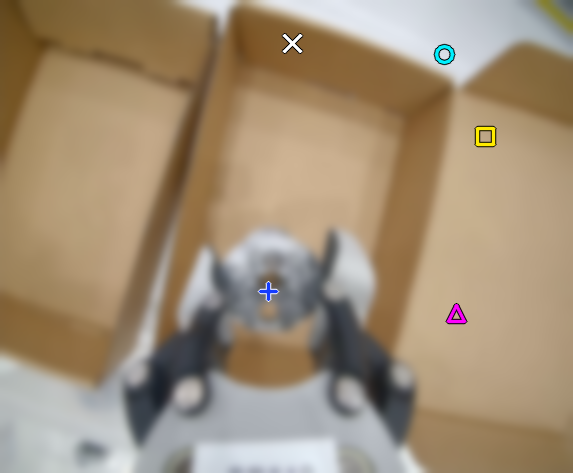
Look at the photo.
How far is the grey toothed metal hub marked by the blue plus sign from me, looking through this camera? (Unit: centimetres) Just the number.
11.8
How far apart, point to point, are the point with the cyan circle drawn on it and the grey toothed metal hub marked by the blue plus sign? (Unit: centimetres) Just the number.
40.6
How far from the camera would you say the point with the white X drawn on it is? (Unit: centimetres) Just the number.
19.7
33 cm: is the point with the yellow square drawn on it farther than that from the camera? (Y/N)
N
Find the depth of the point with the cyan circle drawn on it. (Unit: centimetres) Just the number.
28.0
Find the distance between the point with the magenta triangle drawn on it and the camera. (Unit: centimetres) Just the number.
19.2
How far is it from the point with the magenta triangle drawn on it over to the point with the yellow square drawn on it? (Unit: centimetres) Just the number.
16.8
